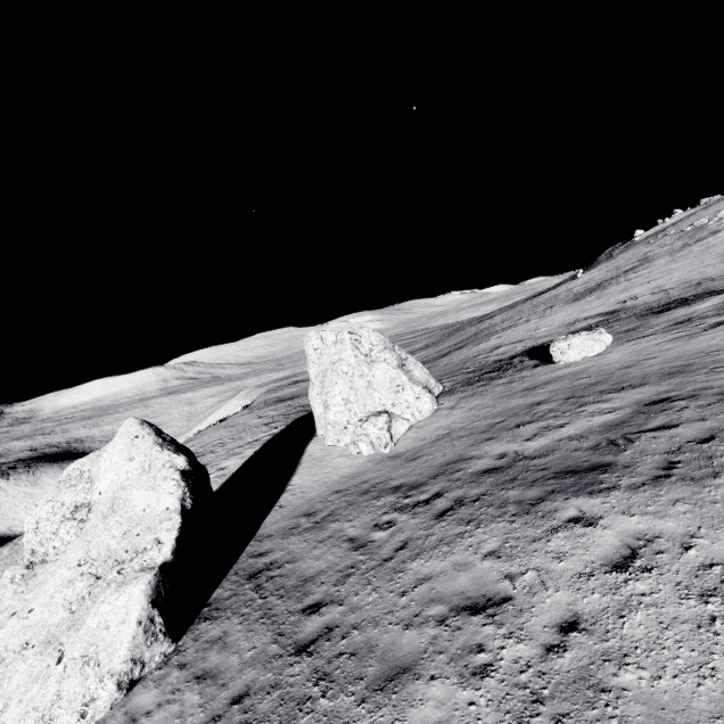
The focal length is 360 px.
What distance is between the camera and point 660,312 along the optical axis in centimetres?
2068

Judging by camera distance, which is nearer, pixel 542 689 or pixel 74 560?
pixel 542 689

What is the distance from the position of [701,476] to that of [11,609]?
16.1 m

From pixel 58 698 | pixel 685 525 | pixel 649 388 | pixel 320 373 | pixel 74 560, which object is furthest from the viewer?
pixel 320 373

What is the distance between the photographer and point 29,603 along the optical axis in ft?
30.6

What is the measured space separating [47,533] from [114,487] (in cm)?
212

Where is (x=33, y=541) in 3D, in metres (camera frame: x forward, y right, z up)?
(11.00, -9.93, -5.44)

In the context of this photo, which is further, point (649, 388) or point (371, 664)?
point (649, 388)

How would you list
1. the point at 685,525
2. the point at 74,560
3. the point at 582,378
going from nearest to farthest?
the point at 685,525 → the point at 74,560 → the point at 582,378

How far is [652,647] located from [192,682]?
836cm

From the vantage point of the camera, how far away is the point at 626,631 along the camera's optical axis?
481 centimetres

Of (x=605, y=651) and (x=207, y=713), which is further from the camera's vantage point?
(x=207, y=713)

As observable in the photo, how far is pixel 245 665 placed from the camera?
7.40m

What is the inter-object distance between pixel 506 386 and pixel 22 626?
1828cm

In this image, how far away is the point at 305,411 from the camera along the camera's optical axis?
35.3m

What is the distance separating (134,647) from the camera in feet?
26.8

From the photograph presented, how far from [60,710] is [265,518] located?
750 cm

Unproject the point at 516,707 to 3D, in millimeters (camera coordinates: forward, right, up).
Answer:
(4556, 1931, -4335)

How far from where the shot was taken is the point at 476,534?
307 inches

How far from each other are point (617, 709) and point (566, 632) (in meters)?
1.00

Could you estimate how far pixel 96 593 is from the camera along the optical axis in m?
9.14

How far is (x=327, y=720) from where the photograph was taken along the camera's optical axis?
5.48 meters

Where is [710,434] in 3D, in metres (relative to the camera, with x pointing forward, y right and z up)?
(7.91, 7.57, -1.58)
